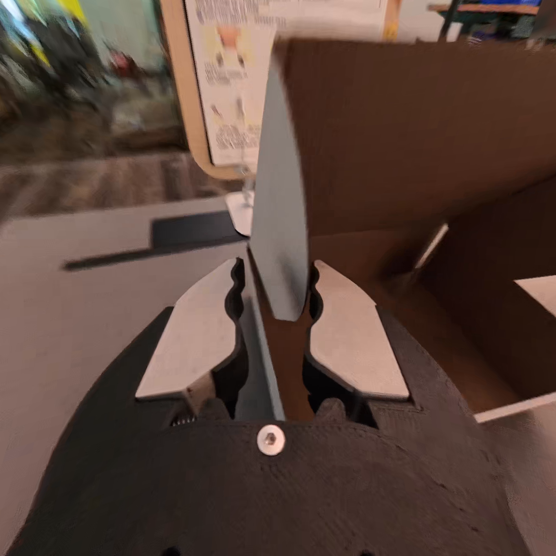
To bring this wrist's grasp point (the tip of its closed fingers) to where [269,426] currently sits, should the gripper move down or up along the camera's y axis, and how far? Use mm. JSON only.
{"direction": "down", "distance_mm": 42}

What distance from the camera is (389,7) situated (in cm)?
34.2

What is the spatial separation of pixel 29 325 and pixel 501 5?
2.699 m

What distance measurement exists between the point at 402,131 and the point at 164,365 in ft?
0.602

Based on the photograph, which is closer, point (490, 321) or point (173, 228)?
point (490, 321)

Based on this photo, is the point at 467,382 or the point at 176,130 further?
the point at 176,130

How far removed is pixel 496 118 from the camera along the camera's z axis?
15.4 cm

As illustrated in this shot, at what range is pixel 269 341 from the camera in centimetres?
32.1

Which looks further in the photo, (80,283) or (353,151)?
(80,283)

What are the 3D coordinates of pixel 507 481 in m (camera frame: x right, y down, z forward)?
(0.231, 0.205, 0.235)

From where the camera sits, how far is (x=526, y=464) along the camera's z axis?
246 mm

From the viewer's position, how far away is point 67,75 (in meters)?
3.210

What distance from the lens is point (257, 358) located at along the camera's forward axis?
0.309 m

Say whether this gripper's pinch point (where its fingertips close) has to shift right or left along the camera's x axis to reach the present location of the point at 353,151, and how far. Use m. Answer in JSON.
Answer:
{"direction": "right", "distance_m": 0.051}

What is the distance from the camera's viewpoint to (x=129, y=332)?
0.325 m

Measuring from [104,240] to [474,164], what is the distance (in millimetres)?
561

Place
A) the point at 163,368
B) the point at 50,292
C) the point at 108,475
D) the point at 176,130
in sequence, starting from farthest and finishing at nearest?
the point at 176,130
the point at 50,292
the point at 163,368
the point at 108,475

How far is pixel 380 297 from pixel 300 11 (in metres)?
0.418

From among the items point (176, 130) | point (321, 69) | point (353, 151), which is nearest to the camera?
point (321, 69)

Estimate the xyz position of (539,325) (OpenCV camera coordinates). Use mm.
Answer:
(289, 52, 258)

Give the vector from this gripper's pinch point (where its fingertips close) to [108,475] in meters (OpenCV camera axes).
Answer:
(-0.032, 0.047, -0.099)

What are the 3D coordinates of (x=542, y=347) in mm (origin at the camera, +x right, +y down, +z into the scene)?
(292, 77, 258)

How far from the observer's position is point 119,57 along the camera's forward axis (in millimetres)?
4742

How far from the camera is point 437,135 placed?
0.524 ft

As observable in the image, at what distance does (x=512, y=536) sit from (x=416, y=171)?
8.61 inches

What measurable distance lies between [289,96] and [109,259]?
0.439m

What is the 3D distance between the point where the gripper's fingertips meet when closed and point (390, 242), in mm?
260
